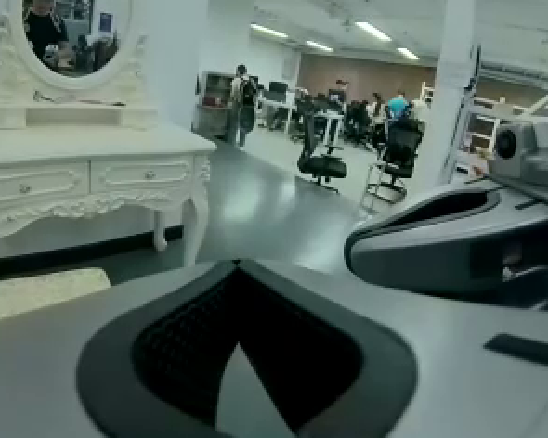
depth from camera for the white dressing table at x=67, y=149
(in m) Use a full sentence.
Measured from the camera, the white dressing table at x=67, y=149 is 0.689 metres away.

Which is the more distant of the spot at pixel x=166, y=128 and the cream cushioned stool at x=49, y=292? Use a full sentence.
Between the spot at pixel x=166, y=128 and the cream cushioned stool at x=49, y=292, the greater distance from the camera belongs to the spot at pixel x=166, y=128.

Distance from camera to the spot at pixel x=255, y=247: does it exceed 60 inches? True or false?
true

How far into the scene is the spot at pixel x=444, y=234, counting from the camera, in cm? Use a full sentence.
The range from the camera to the spot at pixel x=444, y=234 is 12.3 centimetres.

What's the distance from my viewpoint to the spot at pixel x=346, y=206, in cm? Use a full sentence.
The distance between the lens and the spot at pixel x=346, y=206 is 314.3 centimetres.

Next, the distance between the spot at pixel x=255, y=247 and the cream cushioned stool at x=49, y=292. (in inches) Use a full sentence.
The spot at pixel x=255, y=247 and the cream cushioned stool at x=49, y=292 sit about 56.5 inches from each other.

